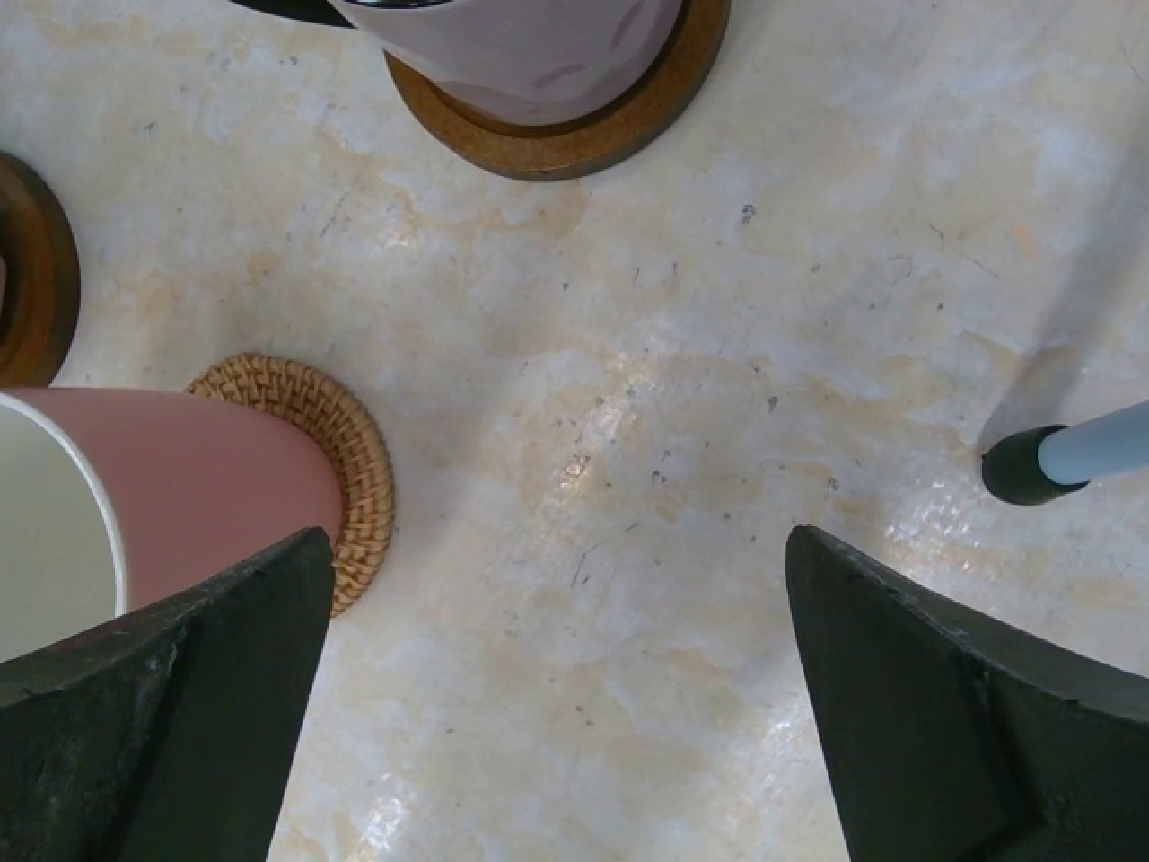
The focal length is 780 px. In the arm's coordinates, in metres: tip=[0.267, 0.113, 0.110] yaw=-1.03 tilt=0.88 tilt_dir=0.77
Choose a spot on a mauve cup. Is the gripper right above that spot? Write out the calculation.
Mauve cup: pixel (61, 501)
Where the gripper would land: (645, 495)
Offset right in the picture ~ -0.155 m
Offset up in the picture ~ 0.001 m
Picture right, in the arm's axes = (cos(yaw), sin(yaw)) = (cos(-1.03), sin(-1.03)) = (0.515, -0.857)
Picture up, in the arm's axes = (-sin(yaw), cos(yaw)) = (0.857, 0.515)
Move = offset right * picture right + offset up * picture up = -0.155 * (0.515, -0.857) + 0.001 * (0.857, 0.515) = (-0.079, 0.133) m
Goal = tip + move = (0.267, 0.113) + (-0.079, 0.133) = (0.188, 0.246) m
Length of the move = sqrt((-0.079)**2 + 0.133**2) = 0.155 m
Lined up (within 0.02 m)? 0.155 >= 0.02, so no
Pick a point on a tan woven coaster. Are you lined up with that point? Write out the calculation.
Tan woven coaster: pixel (273, 385)
Where the gripper would land: (645, 495)
Offset right in the picture ~ -0.131 m
Offset up in the picture ~ 0.036 m
Picture right, in the arm's axes = (cos(yaw), sin(yaw)) = (cos(-1.03), sin(-1.03)) = (0.515, -0.857)
Picture up, in the arm's axes = (-sin(yaw), cos(yaw)) = (0.857, 0.515)
Move = offset right * picture right + offset up * picture up = -0.131 * (0.515, -0.857) + 0.036 * (0.857, 0.515) = (-0.037, 0.131) m
Goal = tip + move = (0.267, 0.113) + (-0.037, 0.131) = (0.230, 0.244) m
Length of the move = sqrt((-0.037)**2 + 0.131**2) = 0.136 m
Lined up (within 0.02 m)? 0.136 >= 0.02, so no
